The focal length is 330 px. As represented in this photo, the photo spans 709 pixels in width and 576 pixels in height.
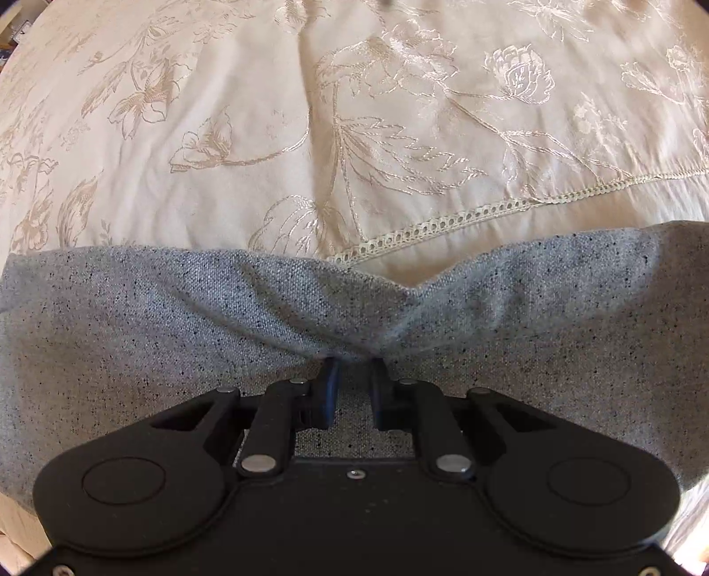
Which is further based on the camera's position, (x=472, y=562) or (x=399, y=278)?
(x=399, y=278)

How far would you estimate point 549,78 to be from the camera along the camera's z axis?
0.157m

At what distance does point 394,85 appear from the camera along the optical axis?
0.157m

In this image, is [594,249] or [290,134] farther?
[290,134]

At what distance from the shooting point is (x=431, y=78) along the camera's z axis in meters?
0.158

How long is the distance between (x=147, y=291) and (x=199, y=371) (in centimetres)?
4.5

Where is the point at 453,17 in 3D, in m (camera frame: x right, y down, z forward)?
(0.065, -0.192, 0.167)

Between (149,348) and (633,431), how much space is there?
258 millimetres

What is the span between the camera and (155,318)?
0.449 ft

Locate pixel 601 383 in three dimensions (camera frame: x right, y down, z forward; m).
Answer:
(0.119, 0.045, 0.129)

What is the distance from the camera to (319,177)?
15.4cm

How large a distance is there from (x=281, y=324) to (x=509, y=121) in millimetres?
159

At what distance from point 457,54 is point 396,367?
185 mm

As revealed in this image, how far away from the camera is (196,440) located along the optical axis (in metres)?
0.064

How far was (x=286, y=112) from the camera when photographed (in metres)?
0.157

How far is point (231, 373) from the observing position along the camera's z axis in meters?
0.141

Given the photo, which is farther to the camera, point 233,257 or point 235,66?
point 235,66

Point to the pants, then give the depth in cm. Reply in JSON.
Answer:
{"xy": [177, 319], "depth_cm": 13.6}
